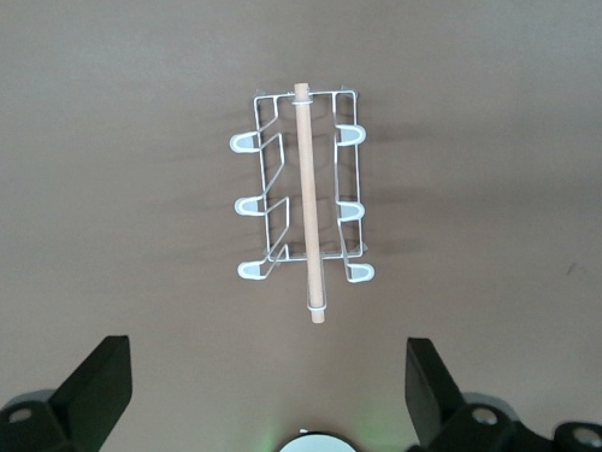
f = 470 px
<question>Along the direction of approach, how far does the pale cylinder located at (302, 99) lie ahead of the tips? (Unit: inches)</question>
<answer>About 11.6 inches along the axis.</answer>
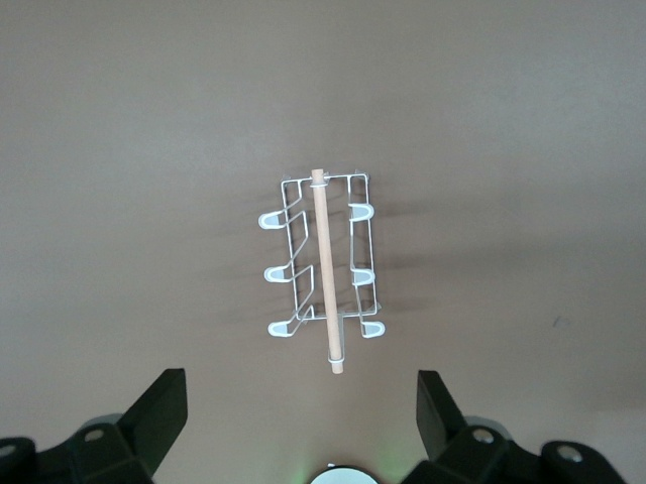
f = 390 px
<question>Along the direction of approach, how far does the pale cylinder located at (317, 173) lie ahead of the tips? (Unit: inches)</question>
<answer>About 11.2 inches along the axis.</answer>
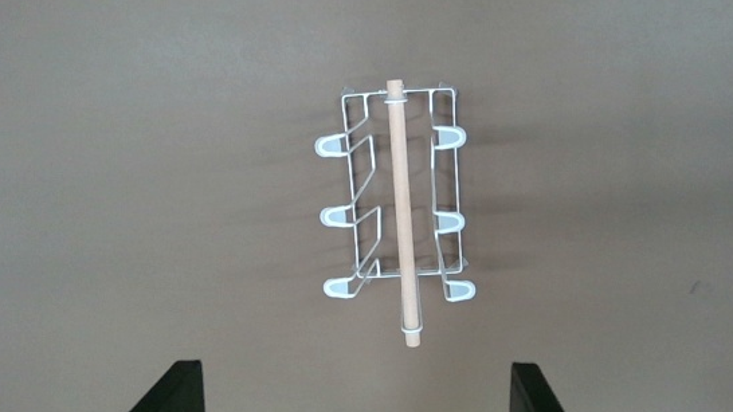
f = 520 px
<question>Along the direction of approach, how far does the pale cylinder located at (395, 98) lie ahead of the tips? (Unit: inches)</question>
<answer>About 11.6 inches along the axis.</answer>
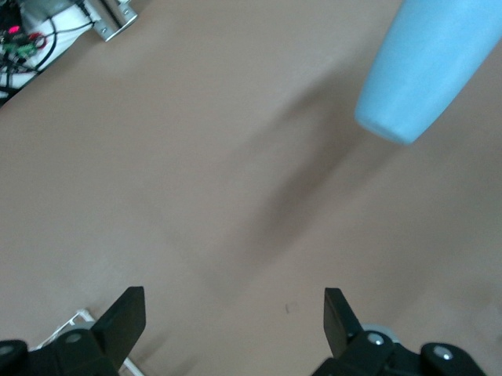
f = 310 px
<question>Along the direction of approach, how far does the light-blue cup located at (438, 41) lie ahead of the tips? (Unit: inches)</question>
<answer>About 3.8 inches along the axis.</answer>
